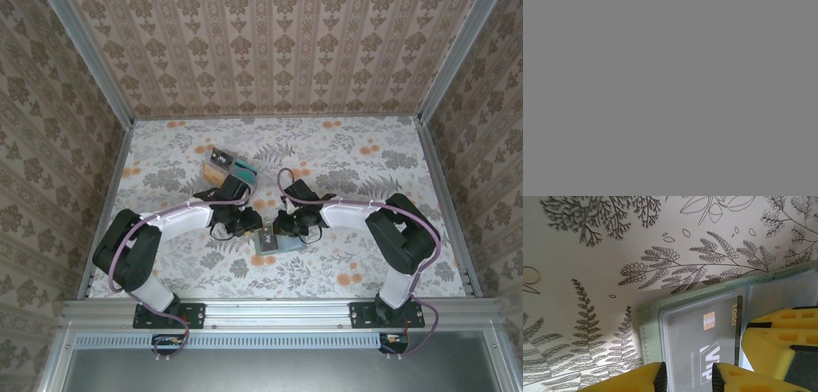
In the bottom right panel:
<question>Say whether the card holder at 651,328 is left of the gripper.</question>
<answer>Yes</answer>
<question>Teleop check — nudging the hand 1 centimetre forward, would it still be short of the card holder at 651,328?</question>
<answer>Yes</answer>
